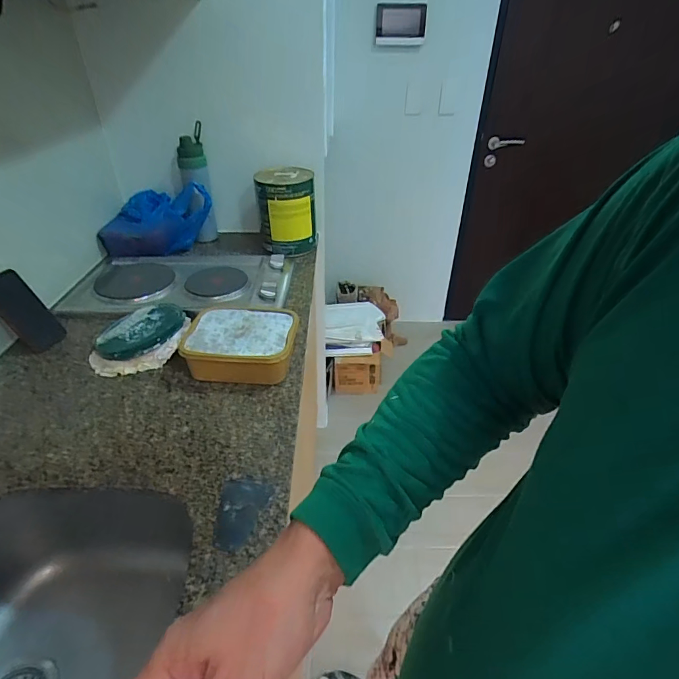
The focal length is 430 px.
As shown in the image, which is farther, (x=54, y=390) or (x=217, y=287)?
(x=217, y=287)

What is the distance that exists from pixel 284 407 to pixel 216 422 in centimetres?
11.4

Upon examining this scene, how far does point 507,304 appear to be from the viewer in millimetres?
314

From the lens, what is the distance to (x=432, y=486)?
0.33 m

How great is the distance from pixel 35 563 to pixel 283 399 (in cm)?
45.7

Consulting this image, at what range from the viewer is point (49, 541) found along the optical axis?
671 millimetres

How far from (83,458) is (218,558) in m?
0.28

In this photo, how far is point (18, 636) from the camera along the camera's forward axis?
0.63m

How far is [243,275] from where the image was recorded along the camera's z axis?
3.510 ft

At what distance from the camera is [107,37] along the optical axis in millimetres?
1024

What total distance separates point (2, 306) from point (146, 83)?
2.277ft

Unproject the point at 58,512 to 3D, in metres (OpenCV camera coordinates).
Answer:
(-0.442, 0.272, 0.668)

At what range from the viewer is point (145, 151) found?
3.919 feet

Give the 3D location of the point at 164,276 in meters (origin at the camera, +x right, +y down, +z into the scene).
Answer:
(-0.451, -0.162, 1.099)

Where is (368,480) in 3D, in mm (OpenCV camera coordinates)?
(21, 102, 307)

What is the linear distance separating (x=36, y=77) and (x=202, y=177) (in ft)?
1.51

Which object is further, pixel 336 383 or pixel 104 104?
pixel 336 383

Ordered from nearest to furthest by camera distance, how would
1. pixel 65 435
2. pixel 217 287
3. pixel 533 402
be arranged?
1. pixel 533 402
2. pixel 65 435
3. pixel 217 287

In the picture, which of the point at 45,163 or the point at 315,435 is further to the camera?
the point at 315,435

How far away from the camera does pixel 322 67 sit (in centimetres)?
103.7

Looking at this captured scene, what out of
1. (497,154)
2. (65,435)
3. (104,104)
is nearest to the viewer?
(65,435)

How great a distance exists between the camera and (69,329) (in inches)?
35.75

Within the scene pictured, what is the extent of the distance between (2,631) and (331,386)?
4.770 feet
